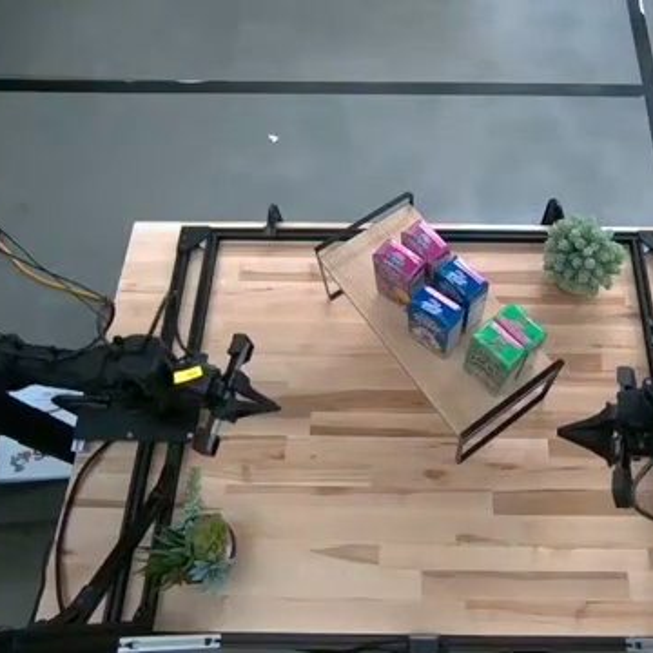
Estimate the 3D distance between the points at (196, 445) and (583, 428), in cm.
52.9
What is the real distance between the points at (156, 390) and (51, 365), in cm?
16.9
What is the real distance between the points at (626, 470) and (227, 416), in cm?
54.8
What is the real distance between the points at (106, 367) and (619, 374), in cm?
72.7
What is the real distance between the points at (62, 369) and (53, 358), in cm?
2.6
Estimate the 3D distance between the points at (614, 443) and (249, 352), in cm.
55.2
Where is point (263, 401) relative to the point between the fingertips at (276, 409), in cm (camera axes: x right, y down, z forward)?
-1.7, -1.1, -0.5
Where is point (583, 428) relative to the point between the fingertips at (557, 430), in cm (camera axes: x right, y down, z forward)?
3.0, -0.5, -1.5
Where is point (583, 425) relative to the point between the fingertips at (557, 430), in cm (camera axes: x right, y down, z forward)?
2.8, -1.1, -2.1
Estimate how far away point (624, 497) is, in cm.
67.8
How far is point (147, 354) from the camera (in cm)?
77.7
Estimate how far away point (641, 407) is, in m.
0.67
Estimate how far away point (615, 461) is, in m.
0.73
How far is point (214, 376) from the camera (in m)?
0.84
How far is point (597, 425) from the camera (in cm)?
75.5
